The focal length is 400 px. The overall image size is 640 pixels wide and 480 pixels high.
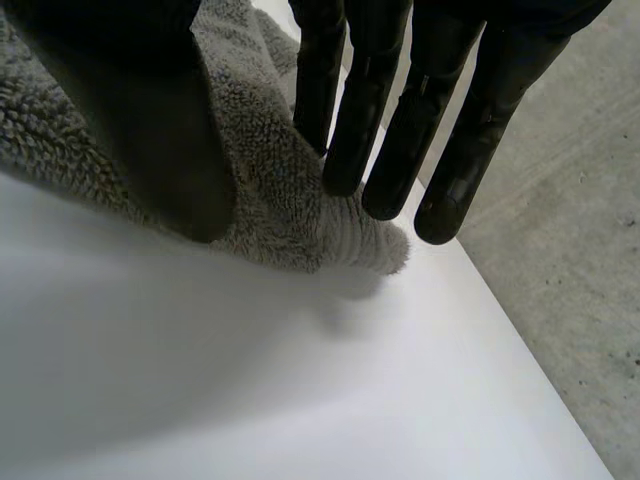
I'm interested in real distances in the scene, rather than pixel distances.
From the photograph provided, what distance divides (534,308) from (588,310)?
0.162ft

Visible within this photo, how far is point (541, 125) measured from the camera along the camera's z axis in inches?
18.18

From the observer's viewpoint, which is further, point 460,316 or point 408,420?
point 460,316

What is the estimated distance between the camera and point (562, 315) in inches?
16.22

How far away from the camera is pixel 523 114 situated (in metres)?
0.477

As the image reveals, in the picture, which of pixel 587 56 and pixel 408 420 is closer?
pixel 408 420

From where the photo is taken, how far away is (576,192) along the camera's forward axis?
1.396 feet

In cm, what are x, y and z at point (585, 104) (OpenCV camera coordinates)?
(30.1, -14.8, 43.6)

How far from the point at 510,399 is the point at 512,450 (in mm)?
52

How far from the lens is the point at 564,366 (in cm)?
40.2

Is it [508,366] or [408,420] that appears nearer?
[408,420]

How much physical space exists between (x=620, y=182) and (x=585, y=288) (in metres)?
0.115

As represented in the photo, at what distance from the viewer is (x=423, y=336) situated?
287mm

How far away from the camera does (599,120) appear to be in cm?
42.5

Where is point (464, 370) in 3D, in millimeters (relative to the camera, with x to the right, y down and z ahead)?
(113, 102, 299)

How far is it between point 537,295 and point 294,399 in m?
0.355

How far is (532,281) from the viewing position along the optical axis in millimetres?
436
